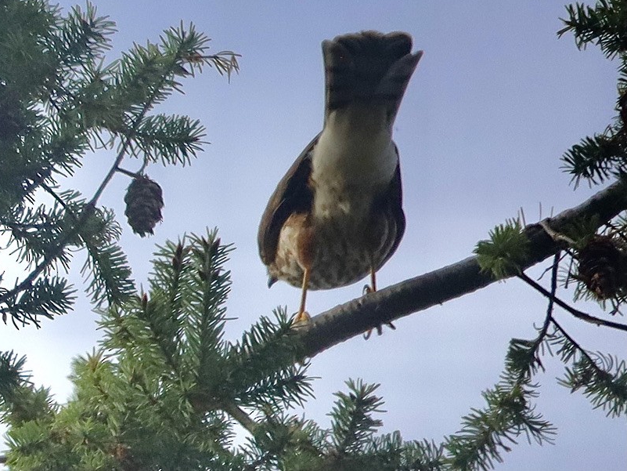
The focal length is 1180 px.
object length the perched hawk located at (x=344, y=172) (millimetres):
277
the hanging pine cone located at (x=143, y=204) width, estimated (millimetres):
37
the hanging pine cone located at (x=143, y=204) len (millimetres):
58
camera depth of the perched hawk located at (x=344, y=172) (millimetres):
1073
